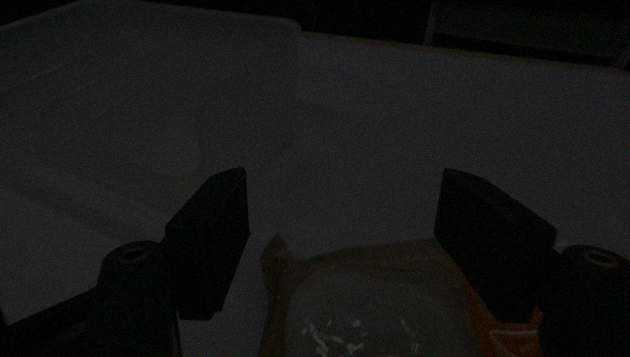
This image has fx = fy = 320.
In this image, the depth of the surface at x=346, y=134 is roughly 29.1 centimetres.
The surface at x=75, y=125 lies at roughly 23.6 centimetres from the camera.
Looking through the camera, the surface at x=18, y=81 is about 26.8 centimetres away.
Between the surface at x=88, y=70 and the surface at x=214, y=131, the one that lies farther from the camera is the surface at x=88, y=70.
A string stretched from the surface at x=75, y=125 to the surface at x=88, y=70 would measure 7.8 centimetres.
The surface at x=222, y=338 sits 17.0 centimetres from the camera.
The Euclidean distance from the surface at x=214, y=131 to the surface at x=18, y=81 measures 21.9 centimetres.
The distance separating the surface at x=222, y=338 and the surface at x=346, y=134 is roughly 18.9 centimetres.
